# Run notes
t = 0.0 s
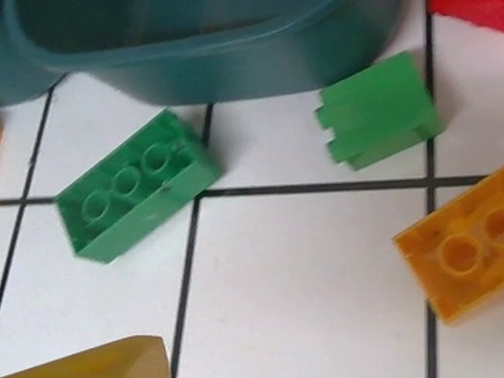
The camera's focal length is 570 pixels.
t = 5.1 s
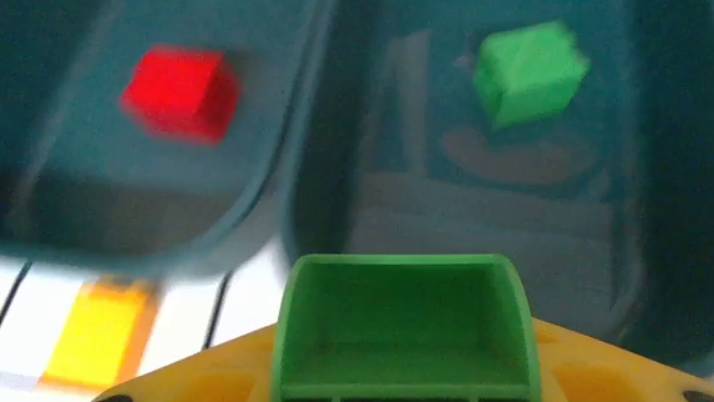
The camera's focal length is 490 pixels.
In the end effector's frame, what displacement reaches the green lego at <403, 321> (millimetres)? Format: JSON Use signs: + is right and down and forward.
{"right_mm": 0, "down_mm": -4, "forward_mm": 2}
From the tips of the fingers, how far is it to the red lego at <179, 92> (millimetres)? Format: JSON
{"answer_mm": 184}
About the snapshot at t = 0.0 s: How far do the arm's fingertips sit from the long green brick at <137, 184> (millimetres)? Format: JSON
{"answer_mm": 157}
